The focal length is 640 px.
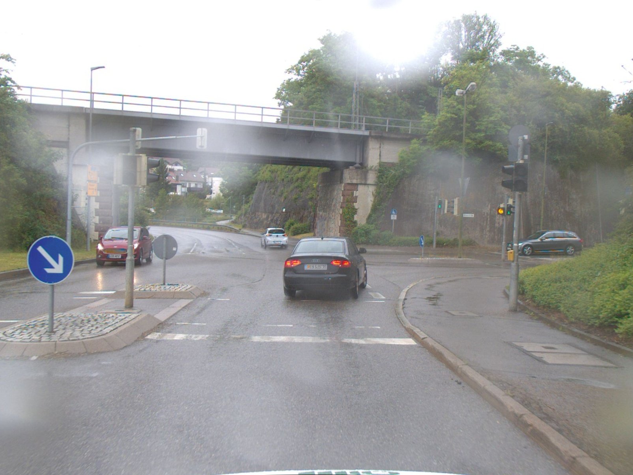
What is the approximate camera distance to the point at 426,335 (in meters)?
9.43

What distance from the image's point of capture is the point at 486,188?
145 ft

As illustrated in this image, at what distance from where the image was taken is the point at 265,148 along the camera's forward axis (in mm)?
47396

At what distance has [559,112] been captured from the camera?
43.4 m

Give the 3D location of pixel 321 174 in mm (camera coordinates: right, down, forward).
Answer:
(411, -5230, 55728)

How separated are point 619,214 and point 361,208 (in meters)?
31.8

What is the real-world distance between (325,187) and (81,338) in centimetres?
4617

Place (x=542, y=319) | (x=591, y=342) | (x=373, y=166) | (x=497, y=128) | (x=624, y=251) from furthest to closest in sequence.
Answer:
(x=373, y=166) > (x=497, y=128) > (x=624, y=251) > (x=542, y=319) > (x=591, y=342)

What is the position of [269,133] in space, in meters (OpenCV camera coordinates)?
(-3.50, -7.32, 47.13)

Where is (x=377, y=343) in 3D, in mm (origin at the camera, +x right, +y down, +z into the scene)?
(853, 1424, 8997)

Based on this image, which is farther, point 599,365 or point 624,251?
point 624,251

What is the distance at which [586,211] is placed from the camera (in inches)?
1743

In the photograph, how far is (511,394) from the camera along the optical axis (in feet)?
19.3

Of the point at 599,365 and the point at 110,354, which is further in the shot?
the point at 110,354

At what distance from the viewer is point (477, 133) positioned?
42.8m

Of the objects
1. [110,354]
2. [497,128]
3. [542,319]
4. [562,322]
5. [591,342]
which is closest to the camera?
[110,354]

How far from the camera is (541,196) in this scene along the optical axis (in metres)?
43.7

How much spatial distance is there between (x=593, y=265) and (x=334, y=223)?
36.5 meters

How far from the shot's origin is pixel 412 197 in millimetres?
46536

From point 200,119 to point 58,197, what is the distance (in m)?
13.4

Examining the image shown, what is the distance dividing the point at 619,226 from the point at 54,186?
28658 mm

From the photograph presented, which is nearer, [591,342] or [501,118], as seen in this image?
[591,342]

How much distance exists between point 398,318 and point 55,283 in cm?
594
